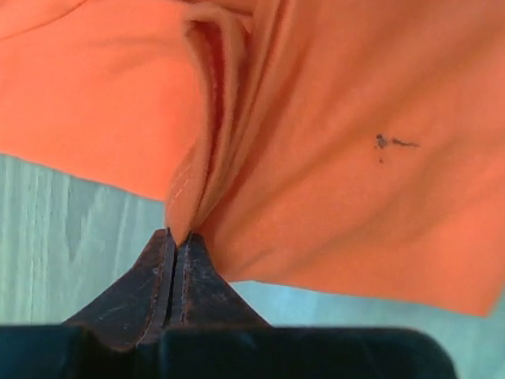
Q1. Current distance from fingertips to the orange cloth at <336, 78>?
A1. About 9.1 centimetres.

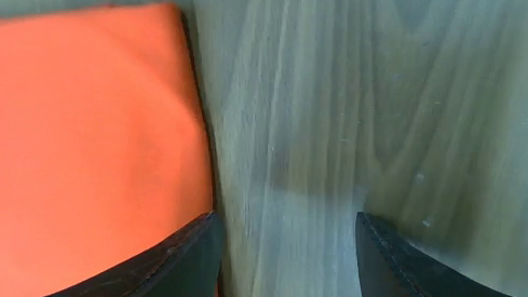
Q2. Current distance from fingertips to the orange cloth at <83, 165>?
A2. About 9.1 centimetres.

